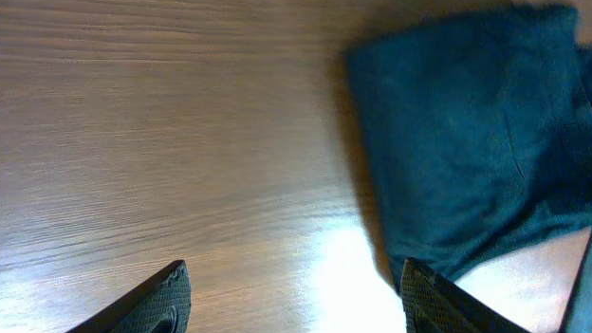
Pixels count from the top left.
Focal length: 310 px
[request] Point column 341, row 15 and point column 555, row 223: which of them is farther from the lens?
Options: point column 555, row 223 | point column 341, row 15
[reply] point column 555, row 223
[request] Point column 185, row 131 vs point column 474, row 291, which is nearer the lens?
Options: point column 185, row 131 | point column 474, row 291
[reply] point column 185, row 131
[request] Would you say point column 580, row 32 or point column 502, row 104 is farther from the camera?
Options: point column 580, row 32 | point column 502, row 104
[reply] point column 580, row 32
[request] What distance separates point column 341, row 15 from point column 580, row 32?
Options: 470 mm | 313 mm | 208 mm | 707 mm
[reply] 313 mm
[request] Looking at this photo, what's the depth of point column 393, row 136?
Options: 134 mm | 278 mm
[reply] 278 mm
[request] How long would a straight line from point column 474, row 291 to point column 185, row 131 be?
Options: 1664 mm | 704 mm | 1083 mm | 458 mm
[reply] 458 mm
